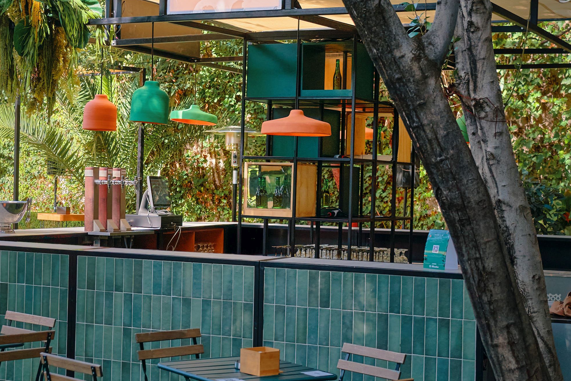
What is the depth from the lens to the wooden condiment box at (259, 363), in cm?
445.7
